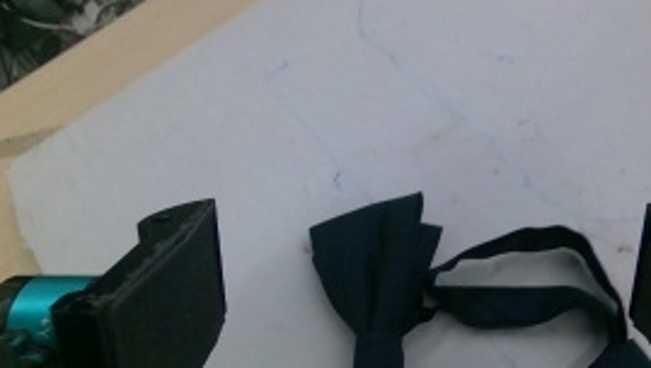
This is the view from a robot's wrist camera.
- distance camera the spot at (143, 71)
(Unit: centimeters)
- It's about 31.0 cm away.
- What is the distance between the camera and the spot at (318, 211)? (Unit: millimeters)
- Close to 225 mm.
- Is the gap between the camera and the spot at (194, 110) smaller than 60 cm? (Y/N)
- Y.
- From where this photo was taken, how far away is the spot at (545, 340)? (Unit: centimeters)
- 18.1 cm from the camera.
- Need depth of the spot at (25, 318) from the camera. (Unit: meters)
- It's 0.077 m away.
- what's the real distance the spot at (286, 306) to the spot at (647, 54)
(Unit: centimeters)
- My estimate is 19.0 cm.
